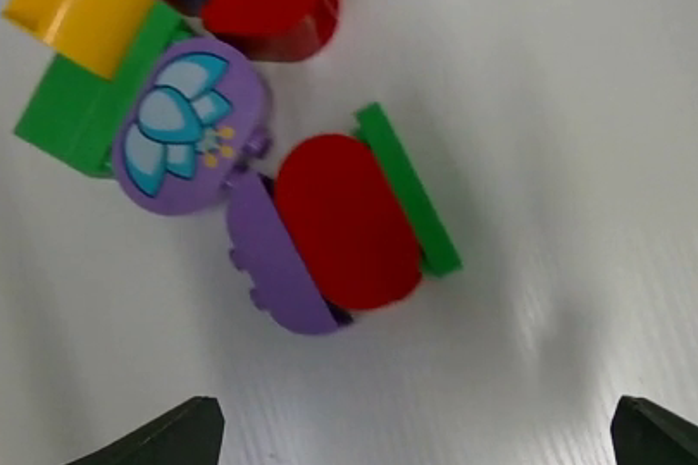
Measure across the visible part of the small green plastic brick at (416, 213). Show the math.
Actual size ≈ 6.2 cm
Endpoints: (364, 108), (447, 273)
Size in pixels = √((447 - 364)² + (273 - 108)²) = 185 px
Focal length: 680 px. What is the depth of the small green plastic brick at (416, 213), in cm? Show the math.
Distance = focal length × actual size / size in pixels = 680 × 6.2 / 185 = 22.8 cm
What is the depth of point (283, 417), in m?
0.267
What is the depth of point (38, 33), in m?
0.210
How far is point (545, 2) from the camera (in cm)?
25.2
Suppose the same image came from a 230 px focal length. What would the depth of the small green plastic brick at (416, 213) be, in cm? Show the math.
Distance = focal length × actual size / size in pixels = 230 × 6.2 / 185 = 7.7 cm
